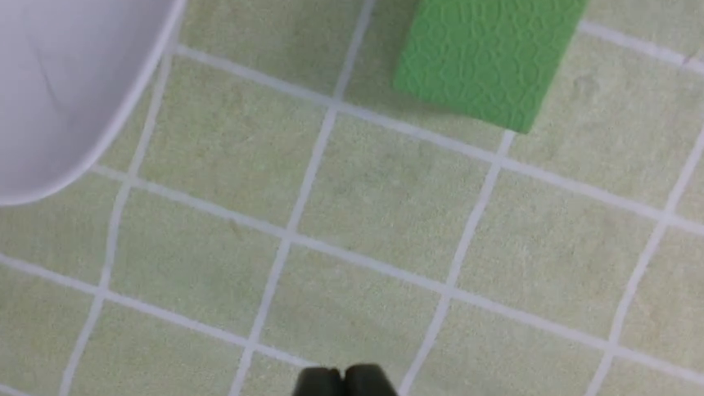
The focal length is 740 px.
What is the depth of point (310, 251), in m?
0.215
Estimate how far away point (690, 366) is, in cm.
21.3
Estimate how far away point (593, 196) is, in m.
0.205
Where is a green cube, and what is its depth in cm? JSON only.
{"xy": [502, 7], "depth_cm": 16.3}
